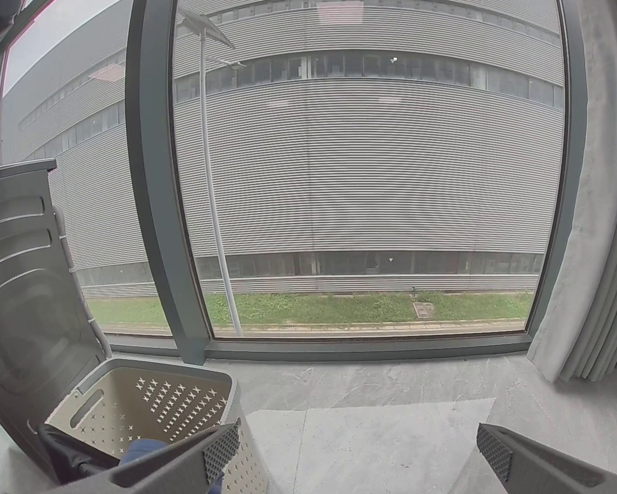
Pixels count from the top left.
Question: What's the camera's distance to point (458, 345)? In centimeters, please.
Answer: About 86.1 cm.

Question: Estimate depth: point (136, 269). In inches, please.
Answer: About 40.2 in.

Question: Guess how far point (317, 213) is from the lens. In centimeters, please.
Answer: About 88.6 cm.

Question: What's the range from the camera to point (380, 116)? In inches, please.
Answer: About 30.5 in.

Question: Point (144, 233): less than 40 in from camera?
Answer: Yes.

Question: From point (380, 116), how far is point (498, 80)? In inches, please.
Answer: About 17.5 in.

